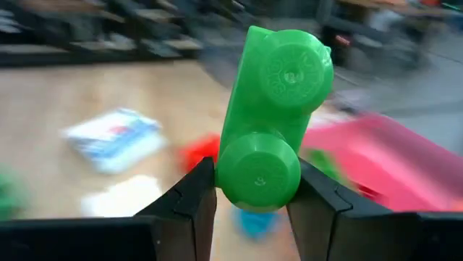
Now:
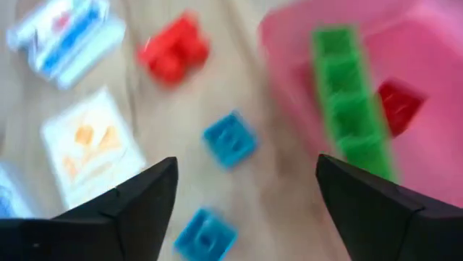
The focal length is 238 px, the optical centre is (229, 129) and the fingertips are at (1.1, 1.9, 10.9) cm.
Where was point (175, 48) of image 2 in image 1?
[205, 150]
